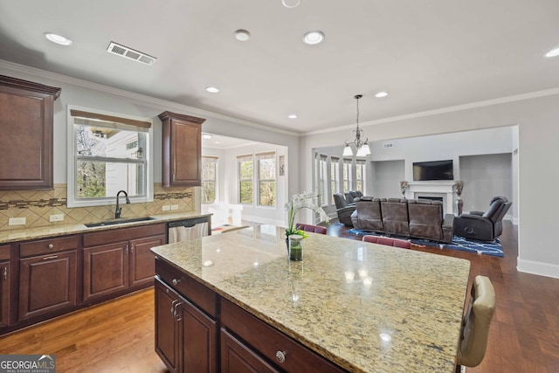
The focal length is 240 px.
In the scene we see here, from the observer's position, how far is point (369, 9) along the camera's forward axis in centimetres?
180

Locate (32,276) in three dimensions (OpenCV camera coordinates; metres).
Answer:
(-2.34, 0.85, 2.28)

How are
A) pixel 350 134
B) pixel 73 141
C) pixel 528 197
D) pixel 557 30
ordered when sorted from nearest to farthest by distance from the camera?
pixel 557 30 → pixel 73 141 → pixel 528 197 → pixel 350 134

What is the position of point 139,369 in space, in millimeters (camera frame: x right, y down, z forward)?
(-1058, 1384, 1813)

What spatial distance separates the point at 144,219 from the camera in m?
3.33

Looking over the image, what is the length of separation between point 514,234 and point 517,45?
5782 mm

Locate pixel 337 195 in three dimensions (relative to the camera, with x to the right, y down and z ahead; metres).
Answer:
(1.82, 0.27, 7.51)

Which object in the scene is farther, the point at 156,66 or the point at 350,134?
the point at 350,134

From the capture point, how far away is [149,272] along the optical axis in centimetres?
307

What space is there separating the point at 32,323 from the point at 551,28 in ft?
17.8

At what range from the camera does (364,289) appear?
3.80ft

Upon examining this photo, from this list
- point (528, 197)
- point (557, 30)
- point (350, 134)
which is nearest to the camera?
point (557, 30)

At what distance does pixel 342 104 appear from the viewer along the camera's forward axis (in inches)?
158

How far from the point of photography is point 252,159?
802 cm

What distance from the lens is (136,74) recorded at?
286 cm

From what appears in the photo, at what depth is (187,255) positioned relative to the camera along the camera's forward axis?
169cm

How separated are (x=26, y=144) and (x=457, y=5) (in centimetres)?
403

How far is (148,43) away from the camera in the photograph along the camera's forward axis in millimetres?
2221

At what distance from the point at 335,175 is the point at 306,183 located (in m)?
3.16

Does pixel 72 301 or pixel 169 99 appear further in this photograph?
pixel 169 99

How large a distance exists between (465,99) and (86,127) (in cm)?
550

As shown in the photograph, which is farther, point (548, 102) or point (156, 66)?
point (548, 102)

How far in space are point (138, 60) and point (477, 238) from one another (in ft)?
22.6
